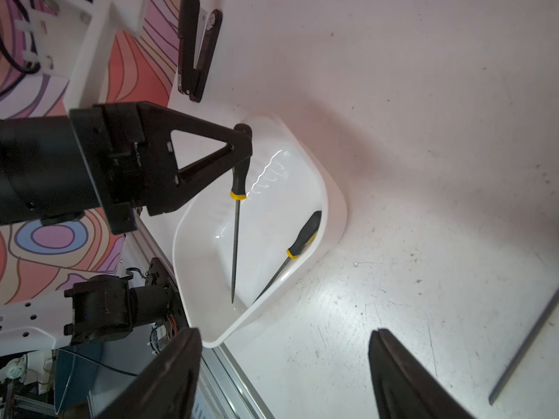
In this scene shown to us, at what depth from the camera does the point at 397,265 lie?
0.677ft

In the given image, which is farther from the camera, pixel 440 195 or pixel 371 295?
pixel 371 295

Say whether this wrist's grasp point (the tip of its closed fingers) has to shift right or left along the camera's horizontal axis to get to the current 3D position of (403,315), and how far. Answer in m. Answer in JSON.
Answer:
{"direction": "right", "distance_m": 0.104}

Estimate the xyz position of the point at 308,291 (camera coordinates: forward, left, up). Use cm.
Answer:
(26.5, -3.3, -8.7)

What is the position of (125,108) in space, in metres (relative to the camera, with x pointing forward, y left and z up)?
(0.140, 0.089, 0.055)

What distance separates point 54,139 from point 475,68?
0.301 metres

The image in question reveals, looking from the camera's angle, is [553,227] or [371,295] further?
[371,295]

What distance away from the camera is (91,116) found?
129mm

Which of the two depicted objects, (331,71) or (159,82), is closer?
(331,71)

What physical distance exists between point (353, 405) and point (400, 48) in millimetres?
324

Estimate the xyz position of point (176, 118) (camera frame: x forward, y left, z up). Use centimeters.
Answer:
(16.1, 6.9, 5.7)

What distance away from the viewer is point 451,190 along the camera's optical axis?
0.185 meters

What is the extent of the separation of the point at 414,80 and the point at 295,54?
0.549ft

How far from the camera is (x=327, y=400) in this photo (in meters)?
0.238

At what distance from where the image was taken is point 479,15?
184 millimetres

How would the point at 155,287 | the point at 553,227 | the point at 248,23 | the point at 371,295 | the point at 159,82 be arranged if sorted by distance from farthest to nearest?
the point at 159,82, the point at 155,287, the point at 248,23, the point at 371,295, the point at 553,227

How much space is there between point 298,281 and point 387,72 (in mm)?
228

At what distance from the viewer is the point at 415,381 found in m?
0.064

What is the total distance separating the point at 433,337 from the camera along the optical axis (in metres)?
0.184

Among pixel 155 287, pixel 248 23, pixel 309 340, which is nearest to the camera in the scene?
pixel 309 340

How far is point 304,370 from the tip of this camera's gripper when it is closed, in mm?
202

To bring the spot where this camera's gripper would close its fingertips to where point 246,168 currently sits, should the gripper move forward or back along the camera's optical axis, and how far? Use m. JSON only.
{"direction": "forward", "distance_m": 0.112}

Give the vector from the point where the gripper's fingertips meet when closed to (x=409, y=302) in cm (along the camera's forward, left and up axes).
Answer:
(10.2, -10.7, -2.5)

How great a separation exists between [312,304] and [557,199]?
0.697 ft

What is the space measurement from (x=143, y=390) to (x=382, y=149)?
0.768ft

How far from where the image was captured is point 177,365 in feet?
0.257

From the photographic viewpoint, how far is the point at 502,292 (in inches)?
6.29
